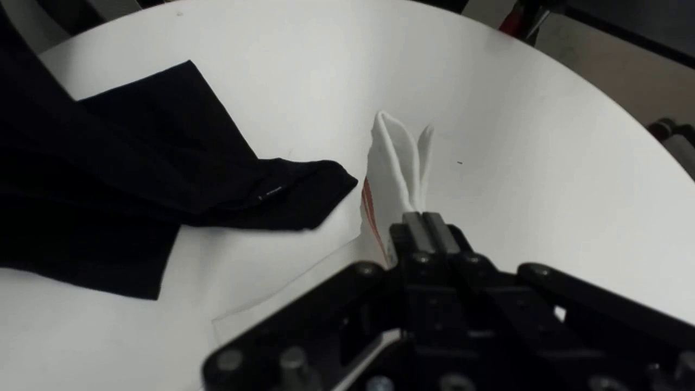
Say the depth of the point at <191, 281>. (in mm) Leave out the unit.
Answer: 358
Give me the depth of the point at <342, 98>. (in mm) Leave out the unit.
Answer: 401
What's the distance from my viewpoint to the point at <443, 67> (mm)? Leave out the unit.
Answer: 412
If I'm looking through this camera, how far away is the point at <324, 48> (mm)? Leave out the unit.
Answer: 411
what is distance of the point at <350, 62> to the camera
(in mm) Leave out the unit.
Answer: 409
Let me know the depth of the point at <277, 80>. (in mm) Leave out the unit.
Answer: 401
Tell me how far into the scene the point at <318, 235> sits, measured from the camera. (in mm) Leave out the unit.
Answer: 372
